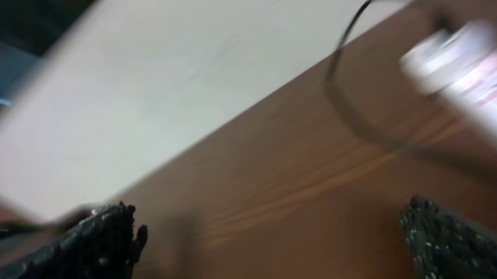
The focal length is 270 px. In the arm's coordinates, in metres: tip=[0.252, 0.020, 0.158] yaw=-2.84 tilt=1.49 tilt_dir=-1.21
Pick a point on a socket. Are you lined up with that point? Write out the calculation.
Socket: at (488, 65)
Going straight down, the gripper lands: below the image
Gap right in the image ~ 0.173 m
Gap up in the image ~ 0.195 m
Image right, in the arm's axes = (cos(yaw), sin(yaw)) = (cos(-2.84), sin(-2.84)) = (-0.955, -0.297)
Image up, in the arm's axes = (-sin(yaw), cos(yaw)) = (0.297, -0.955)
Move = gap right * image right + gap up * image up = 0.173 * (-0.955, -0.297) + 0.195 * (0.297, -0.955) = (-0.107, -0.238) m
Target = tip + move = (0.252, 0.020) + (-0.107, -0.238) = (0.145, -0.218) m
Length of the move = sqrt((-0.107)**2 + (-0.238)**2) = 0.261 m
Lined up (within 0.02 m)? 0.261 >= 0.02, so no
